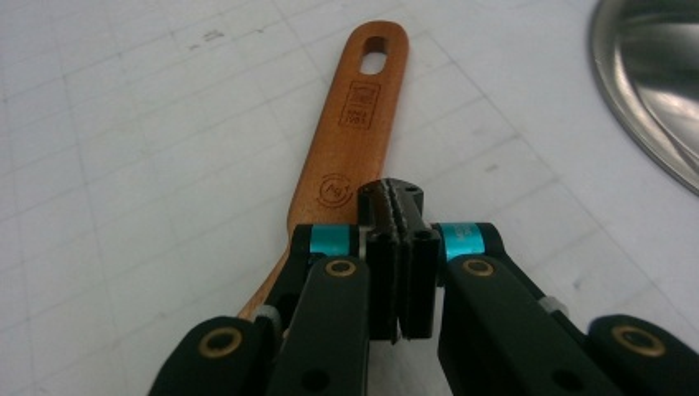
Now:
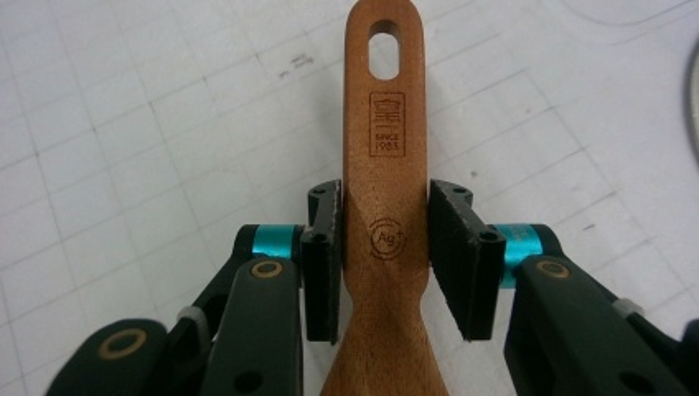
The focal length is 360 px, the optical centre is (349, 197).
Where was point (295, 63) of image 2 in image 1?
[207, 37]
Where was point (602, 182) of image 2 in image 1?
[505, 125]
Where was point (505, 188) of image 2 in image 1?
[402, 135]
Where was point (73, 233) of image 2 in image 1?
out of view
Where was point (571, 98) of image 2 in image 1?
[473, 52]
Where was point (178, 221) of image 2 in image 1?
[67, 178]
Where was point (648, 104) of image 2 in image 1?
[552, 55]
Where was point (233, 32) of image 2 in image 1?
[153, 16]
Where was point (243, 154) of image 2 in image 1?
[143, 115]
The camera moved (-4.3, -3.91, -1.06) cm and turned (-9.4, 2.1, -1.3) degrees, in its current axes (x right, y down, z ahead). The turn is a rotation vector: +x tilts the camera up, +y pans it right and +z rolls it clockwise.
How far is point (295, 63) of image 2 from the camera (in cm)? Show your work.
Same point in image 1: (207, 37)
Lens distortion: small
Corrected for the turn = (207, 37) rotated by (9.4, -2.1, 1.3) degrees = (182, -47)
Parallax in x = 182 - 295 = -113 px
Pixels from centre = 182 - 349 = -167 px
Depth = (focal length * move right - pixels from centre * move ahead) / parallax = (360 * (-4.3) - (-167) * (-1.06)) / (-113) = (-1548 - 177.02) / (-113) = -1725.02 / (-113) = 15.3 cm
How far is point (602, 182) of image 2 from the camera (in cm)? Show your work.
Same point in image 1: (505, 125)
Lens distortion: small
Corrected for the turn = (505, 125) rotated by (9.4, -2.1, 1.3) degrees = (499, 66)
Parallax in y = 66 - 182 = -116 px
Pixels from centre = 66 - 197 = -131 px
Depth = (focal length * move down - pixels from centre * move ahead) / parallax = (360 * (-3.91) - (-131) * (-1.06)) / (-116) = (-1407.6 - 138.86) / (-116) = -1546.46 / (-116) = 13.3 cm
